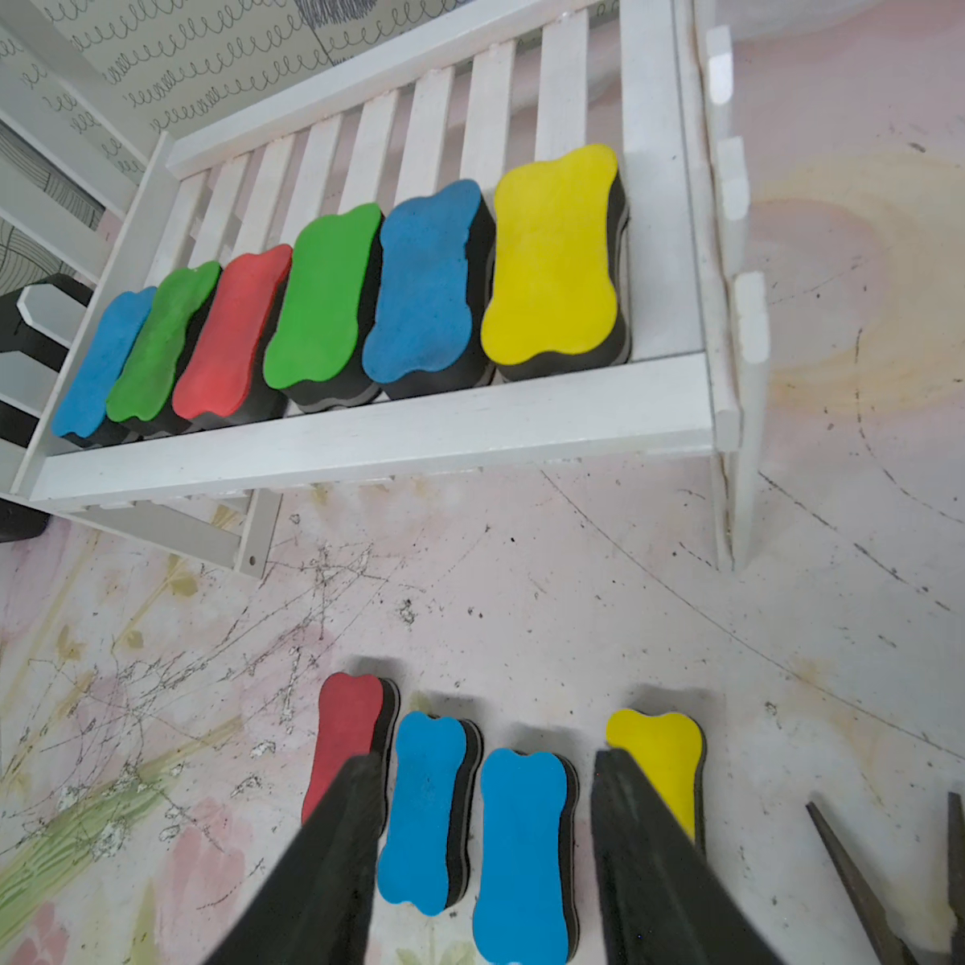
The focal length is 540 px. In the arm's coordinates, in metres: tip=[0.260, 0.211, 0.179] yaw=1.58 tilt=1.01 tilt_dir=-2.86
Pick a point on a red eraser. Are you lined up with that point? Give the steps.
Red eraser: pixel (355, 705)
Going straight down, the gripper lands at: (632, 781)
Error right in the picture ≈ -0.131 m
Error up in the picture ≈ 0.031 m
Picture right, in the arm's axes = (cos(yaw), sin(yaw)) = (cos(1.58), sin(1.58)) = (-0.009, 1.000)
Picture up, in the arm's axes = (-sin(yaw), cos(yaw)) = (-1.000, -0.009)
Move = error right × picture right + error up × picture up = -0.131 × (-0.009, 1.000) + 0.031 × (-1.000, -0.009) = (-0.030, -0.131) m
New position = tip + move = (0.260, 0.211) + (-0.030, -0.131) = (0.230, 0.080) m
Distance to move = √((-0.030)² + (-0.131)²) = 0.134 m
Lined up (within 0.02 m)? 0.134 ≥ 0.02, so no
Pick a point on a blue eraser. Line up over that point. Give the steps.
Blue eraser: pixel (522, 922)
Going straight down, the gripper lands at: (632, 781)
Error right in the picture ≈ -0.045 m
Error up in the picture ≈ -0.046 m
Picture right, in the arm's axes = (cos(yaw), sin(yaw)) = (cos(1.58), sin(1.58)) = (-0.009, 1.000)
Picture up, in the arm's axes = (-sin(yaw), cos(yaw)) = (-1.000, -0.009)
Move = error right × picture right + error up × picture up = -0.045 × (-0.009, 1.000) + (-0.046) × (-1.000, -0.009) = (0.046, -0.045) m
New position = tip + move = (0.260, 0.211) + (0.046, -0.045) = (0.306, 0.166) m
Distance to move = √(0.046² + (-0.045)²) = 0.064 m
Lined up to begin with (within 0.02 m)? 0.064 ≥ 0.02, so no
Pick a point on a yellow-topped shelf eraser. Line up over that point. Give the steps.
Yellow-topped shelf eraser: pixel (554, 326)
Going straight down, the gripper lands at: (632, 781)
Error right in the picture ≈ 0.016 m, after correcting for the viewing angle (in raw pixels, the point is left of the landing spot)
Error up in the picture ≈ 0.100 m
Picture right, in the arm's axes = (cos(yaw), sin(yaw)) = (cos(1.58), sin(1.58)) = (-0.009, 1.000)
Picture up, in the arm's axes = (-sin(yaw), cos(yaw)) = (-1.000, -0.009)
Move = error right × picture right + error up × picture up = 0.016 × (-0.009, 1.000) + 0.100 × (-1.000, -0.009) = (-0.100, 0.015) m
New position = tip + move = (0.260, 0.211) + (-0.100, 0.015) = (0.160, 0.226) m
Distance to move = √((-0.100)² + 0.015²) = 0.101 m
Lined up to begin with (within 0.02 m)? 0.101 ≥ 0.02, so no
